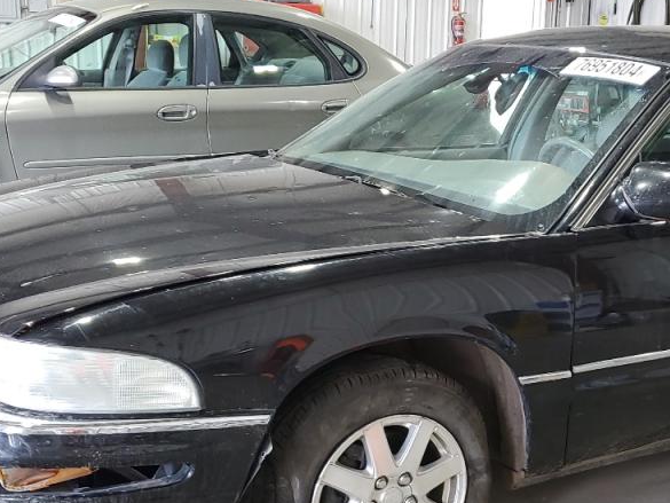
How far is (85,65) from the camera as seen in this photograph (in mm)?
6546

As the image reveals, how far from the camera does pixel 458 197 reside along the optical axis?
125 inches

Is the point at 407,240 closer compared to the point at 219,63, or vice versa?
the point at 407,240

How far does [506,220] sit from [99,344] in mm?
1116

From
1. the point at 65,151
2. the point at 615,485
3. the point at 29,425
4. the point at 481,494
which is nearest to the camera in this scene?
the point at 29,425

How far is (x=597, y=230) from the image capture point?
2.99m

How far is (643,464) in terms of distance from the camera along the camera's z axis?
3.82 m

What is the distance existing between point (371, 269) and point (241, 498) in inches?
24.2

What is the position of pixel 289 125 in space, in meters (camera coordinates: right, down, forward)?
(-0.25, -0.72, 6.77)

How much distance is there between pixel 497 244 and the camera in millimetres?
2877

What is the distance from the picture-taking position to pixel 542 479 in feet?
10.1

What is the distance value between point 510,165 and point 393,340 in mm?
778

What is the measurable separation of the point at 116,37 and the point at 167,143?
616 millimetres

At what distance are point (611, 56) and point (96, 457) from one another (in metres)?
1.93

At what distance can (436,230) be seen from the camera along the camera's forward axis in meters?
2.93

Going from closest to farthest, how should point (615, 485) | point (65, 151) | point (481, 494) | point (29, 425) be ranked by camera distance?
point (29, 425), point (481, 494), point (615, 485), point (65, 151)

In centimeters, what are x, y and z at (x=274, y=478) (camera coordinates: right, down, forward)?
(-14, 54, 272)

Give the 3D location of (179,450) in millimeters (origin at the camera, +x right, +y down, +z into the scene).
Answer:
(-336, 434, 2513)

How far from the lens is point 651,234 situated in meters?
3.05

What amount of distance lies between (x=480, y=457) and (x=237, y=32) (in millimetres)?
4311

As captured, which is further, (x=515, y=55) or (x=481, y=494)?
(x=515, y=55)

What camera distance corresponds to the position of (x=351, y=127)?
12.7 feet
